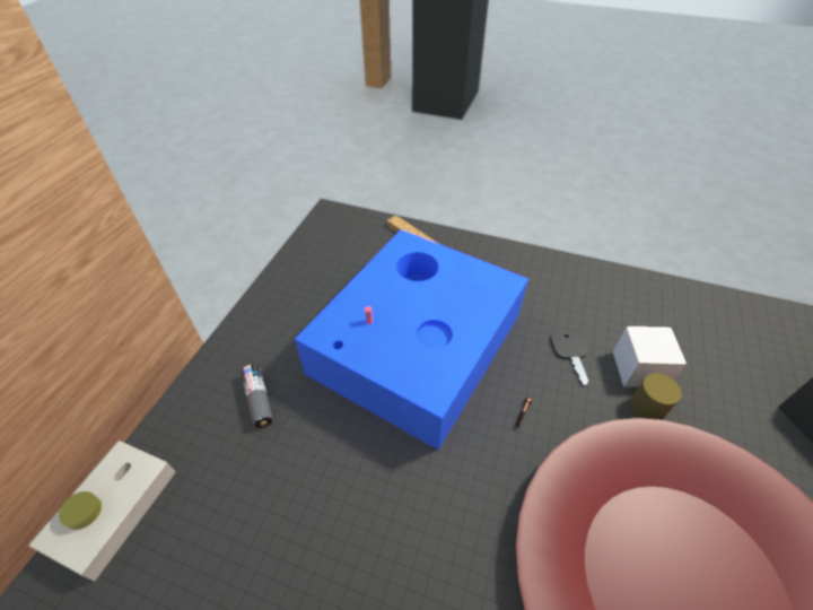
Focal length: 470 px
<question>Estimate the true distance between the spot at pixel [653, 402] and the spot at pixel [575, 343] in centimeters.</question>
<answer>around 7.9 centimetres</answer>
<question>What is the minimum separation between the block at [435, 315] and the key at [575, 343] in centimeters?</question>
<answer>around 3.3 centimetres</answer>
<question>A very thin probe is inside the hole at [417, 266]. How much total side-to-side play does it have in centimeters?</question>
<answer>around 3.6 centimetres</answer>
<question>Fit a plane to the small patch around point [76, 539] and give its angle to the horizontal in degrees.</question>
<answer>around 0°</answer>
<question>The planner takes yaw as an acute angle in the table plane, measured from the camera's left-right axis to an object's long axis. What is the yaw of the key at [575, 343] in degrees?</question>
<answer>around 86°</answer>
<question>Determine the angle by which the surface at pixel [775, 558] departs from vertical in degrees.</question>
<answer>around 69°</answer>
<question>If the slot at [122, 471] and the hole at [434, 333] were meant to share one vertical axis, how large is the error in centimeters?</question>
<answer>around 22.7 centimetres</answer>
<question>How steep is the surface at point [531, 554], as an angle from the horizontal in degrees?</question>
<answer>around 17°</answer>
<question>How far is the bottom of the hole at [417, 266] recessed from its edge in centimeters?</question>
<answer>around 2.7 centimetres</answer>
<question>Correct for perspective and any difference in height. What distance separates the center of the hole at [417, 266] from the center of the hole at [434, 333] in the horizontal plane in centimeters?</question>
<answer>around 7.3 centimetres</answer>
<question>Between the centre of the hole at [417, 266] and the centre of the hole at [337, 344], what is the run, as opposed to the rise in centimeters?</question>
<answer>around 10.1 centimetres</answer>
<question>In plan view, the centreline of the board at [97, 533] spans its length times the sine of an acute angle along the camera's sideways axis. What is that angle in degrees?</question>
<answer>around 22°</answer>
